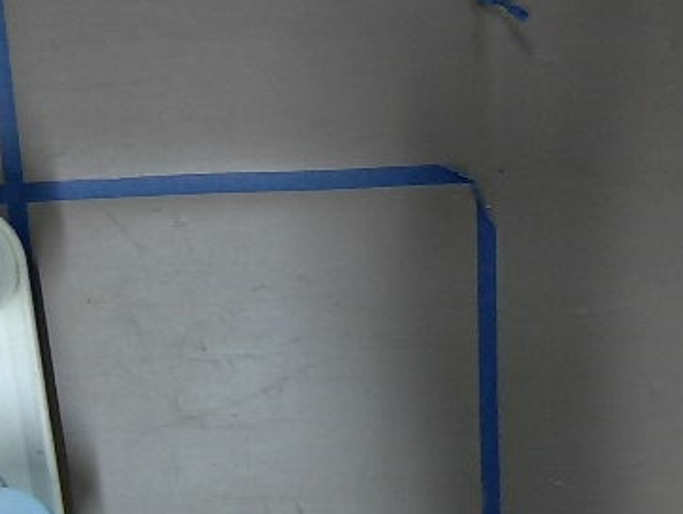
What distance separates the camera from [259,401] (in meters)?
0.468

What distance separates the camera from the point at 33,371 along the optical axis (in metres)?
0.467

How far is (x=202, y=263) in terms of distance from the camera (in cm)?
45.7

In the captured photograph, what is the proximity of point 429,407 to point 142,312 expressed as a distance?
0.161m

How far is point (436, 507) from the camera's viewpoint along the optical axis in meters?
0.476

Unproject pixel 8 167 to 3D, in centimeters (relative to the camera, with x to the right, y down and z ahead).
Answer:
(-17.0, -4.6, 45.3)

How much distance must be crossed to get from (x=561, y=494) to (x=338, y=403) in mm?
132

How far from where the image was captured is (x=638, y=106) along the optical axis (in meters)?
0.441

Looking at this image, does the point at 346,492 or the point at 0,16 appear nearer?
the point at 0,16

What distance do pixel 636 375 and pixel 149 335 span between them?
0.260 meters

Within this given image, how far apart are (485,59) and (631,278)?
13.6 centimetres

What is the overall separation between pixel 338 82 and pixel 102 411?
21.5 centimetres

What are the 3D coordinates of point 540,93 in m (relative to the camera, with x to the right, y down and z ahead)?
(0.100, -0.082, 0.441)

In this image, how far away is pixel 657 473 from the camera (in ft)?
1.544

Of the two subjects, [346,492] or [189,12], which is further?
[346,492]

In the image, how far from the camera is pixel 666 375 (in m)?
0.462

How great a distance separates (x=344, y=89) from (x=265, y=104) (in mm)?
41

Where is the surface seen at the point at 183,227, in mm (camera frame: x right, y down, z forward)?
(-81, -15, 455)

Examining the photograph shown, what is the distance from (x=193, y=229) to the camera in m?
0.455

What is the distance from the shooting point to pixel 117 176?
0.452 metres
